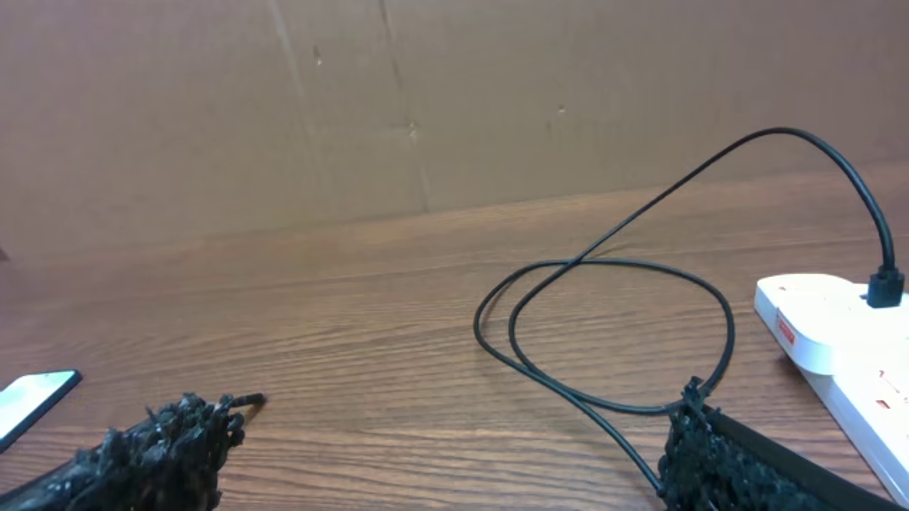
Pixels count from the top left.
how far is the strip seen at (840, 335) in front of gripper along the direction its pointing 143 mm
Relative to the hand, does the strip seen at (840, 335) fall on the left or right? right
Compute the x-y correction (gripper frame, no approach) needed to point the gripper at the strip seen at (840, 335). right: 217 mm, down: 76 mm
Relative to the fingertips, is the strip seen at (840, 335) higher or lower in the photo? higher
